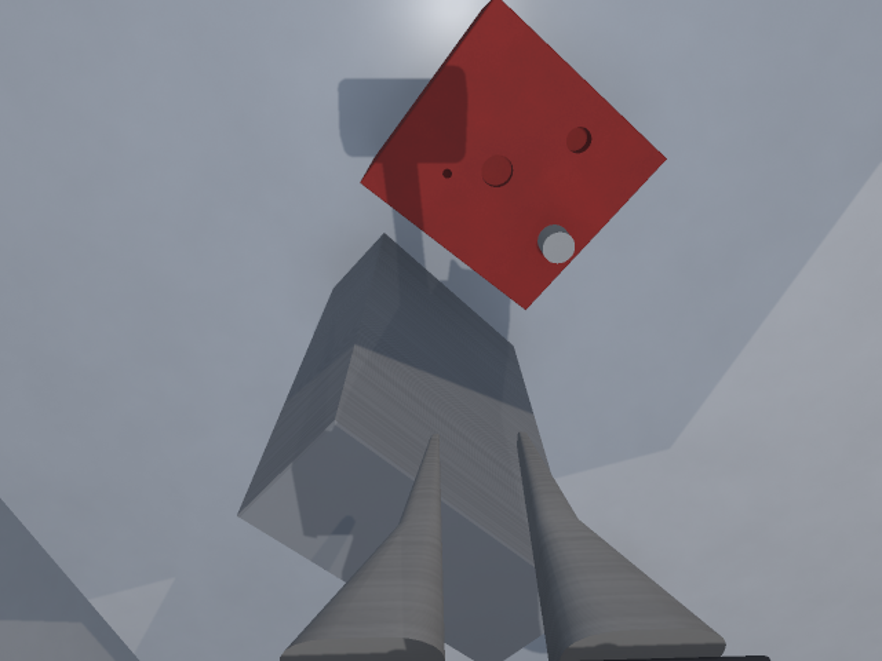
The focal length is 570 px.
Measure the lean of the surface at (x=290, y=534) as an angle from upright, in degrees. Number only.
90
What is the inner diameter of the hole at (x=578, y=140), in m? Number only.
0.012
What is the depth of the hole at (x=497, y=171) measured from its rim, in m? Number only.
0.005
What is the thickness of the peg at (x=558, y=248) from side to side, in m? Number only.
0.015
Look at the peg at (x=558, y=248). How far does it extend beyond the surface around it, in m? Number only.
0.013
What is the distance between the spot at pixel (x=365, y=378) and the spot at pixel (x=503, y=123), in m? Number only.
0.133
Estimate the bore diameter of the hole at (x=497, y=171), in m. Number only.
0.015
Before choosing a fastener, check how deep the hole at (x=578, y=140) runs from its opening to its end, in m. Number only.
0.008
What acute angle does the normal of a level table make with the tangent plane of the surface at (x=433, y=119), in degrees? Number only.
90
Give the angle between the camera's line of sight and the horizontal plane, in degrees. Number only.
65
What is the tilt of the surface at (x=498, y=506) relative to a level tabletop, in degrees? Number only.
90
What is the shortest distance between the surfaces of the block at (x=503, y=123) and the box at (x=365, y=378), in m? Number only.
0.032
